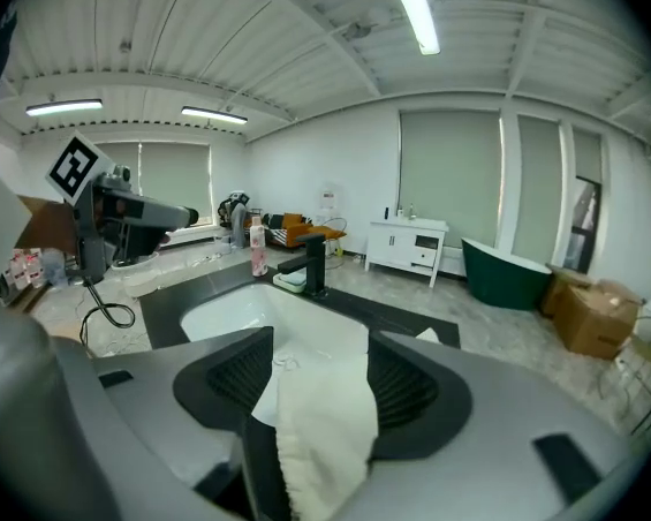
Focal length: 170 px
Query: For my depth test, please say which of the spot at pixel [234, 120] and the spot at pixel [260, 190] is the farther object.
Result: the spot at pixel [260, 190]
Query: camera to the spot at pixel [307, 269] distance pls
Measure in m. A rough figure will do.
Result: 0.5m
Query: What's the camera depth reading for the spot at pixel [311, 164] in m? A rough figure will do.
Result: 3.1m
Query: Need to know if the spot at pixel [432, 296] is further from the camera than the spot at pixel [160, 187].
Result: no
Query: Estimate the camera's range to the spot at pixel [428, 306]. Measure in m. A rough figure will do.
Result: 1.7m
Query: Now find how far the spot at pixel [432, 296] is from the spot at pixel [260, 190]. Measure in m. A rough figure will do.
Result: 4.4m
